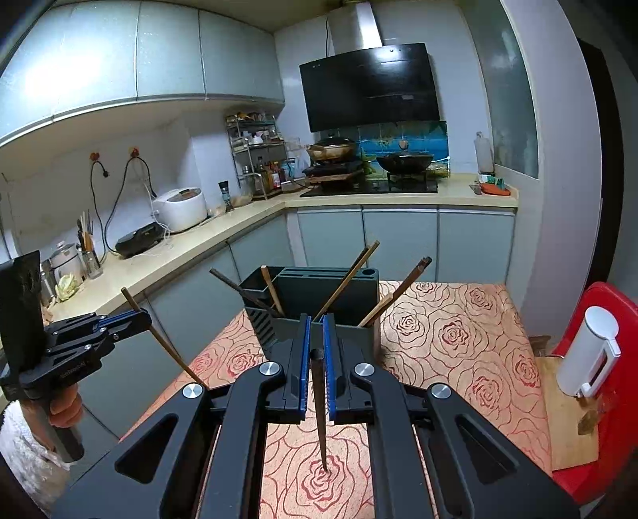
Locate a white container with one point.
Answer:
(590, 355)

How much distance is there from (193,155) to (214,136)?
0.675 ft

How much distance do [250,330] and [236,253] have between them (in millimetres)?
585

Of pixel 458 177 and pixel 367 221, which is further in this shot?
pixel 458 177

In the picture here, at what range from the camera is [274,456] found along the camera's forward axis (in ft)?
0.838

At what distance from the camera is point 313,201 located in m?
1.245

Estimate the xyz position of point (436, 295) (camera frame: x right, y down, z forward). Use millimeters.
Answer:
(279, 78, 525)

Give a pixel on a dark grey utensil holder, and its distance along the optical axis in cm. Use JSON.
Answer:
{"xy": [315, 298], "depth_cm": 37.7}

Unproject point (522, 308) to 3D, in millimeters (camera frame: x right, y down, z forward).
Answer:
(831, 189, 719)

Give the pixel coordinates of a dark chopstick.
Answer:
(319, 407)

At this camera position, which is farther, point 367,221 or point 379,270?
point 379,270

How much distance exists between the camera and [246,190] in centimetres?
151.4

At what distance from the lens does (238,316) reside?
0.580 metres

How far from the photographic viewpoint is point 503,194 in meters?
0.857

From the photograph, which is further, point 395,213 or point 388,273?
point 388,273

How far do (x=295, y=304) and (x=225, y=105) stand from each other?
138.8cm

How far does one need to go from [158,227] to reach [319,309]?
40.43 inches

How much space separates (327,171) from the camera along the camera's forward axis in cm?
128.6

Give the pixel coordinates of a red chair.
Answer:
(603, 296)

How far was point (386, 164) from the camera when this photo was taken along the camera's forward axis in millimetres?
1177

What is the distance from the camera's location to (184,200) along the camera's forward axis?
1054 millimetres
